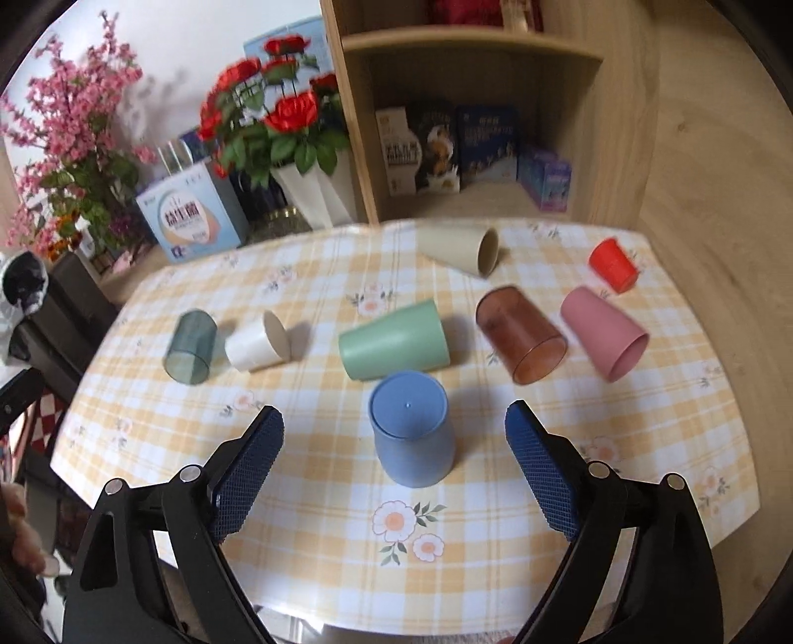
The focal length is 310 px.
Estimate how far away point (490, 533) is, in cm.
20.9
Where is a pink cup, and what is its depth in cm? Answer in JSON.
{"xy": [605, 333], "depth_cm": 26.3}
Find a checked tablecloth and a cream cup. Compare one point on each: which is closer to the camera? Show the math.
Checked tablecloth: at (317, 496), depth ≈ 25.3 cm
Cream cup: at (464, 248), depth ≈ 38.7 cm
Comparison: 25.3 < 38.7
Answer: checked tablecloth
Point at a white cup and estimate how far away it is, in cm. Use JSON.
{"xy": [258, 343], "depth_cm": 32.7}
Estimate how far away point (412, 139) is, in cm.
57.9
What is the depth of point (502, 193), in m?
0.646
